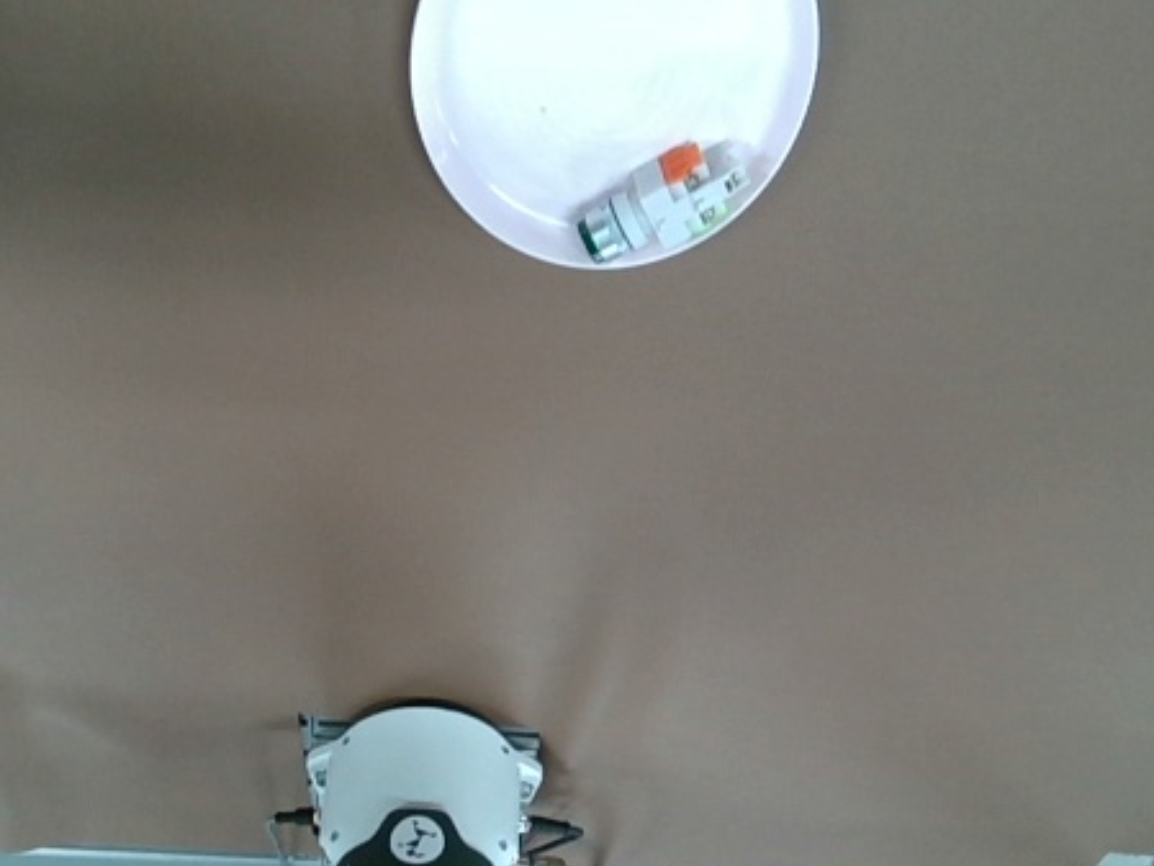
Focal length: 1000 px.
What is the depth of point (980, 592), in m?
0.68
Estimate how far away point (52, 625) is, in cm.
71.0
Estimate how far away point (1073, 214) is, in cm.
50.7
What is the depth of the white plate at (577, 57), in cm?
46.6
